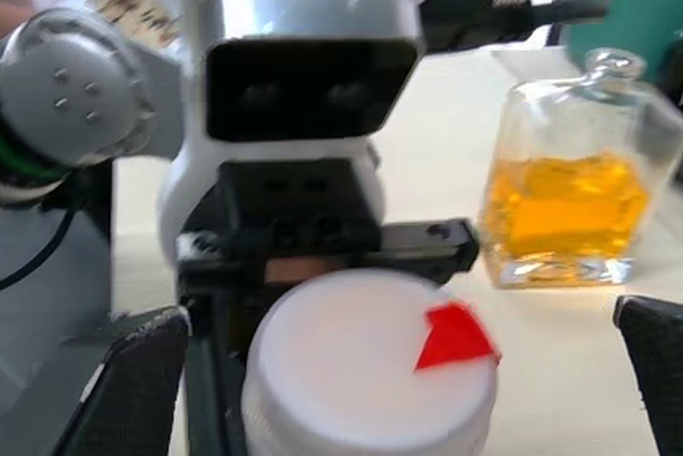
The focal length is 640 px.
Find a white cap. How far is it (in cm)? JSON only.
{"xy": [367, 445], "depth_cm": 8.5}
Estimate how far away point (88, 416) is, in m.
0.07
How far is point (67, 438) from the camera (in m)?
0.06
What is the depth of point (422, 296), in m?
0.11
